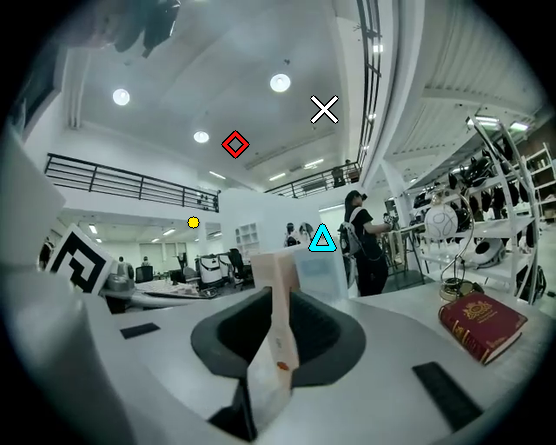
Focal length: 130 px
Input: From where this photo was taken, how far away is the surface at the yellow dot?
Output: Measured from the camera, the surface at the yellow dot is 4.20 metres away.
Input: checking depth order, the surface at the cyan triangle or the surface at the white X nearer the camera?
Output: When the surface at the cyan triangle and the surface at the white X are compared by distance to the camera, the closer is the surface at the cyan triangle.
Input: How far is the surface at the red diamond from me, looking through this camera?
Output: Measured from the camera, the surface at the red diamond is 5.42 metres away.
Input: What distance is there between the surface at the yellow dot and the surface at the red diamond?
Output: The segment joining the surface at the yellow dot and the surface at the red diamond has a length of 4.03 metres.
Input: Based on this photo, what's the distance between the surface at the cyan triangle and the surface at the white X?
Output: The segment joining the surface at the cyan triangle and the surface at the white X has a length of 5.20 metres.
